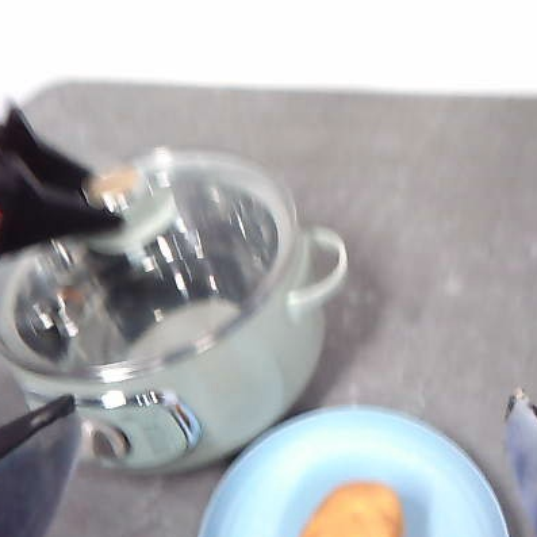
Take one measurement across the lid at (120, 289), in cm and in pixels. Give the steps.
Actual size ≈ 22.2 cm
Edge pixels: (25, 368), (262, 173)
Apparent size = √((262 − 25)² + (368 − 173)²) = 307 px
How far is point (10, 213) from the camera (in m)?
0.367
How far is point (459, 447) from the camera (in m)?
0.449
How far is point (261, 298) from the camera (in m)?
0.397
